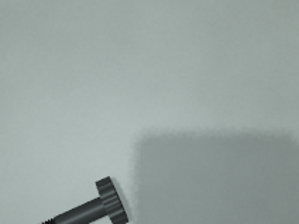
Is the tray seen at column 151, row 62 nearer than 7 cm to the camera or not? No
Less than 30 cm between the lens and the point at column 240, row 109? Yes
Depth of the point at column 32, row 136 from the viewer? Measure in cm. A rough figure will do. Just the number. 16
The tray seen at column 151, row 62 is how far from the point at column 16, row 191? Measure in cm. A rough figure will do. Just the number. 6
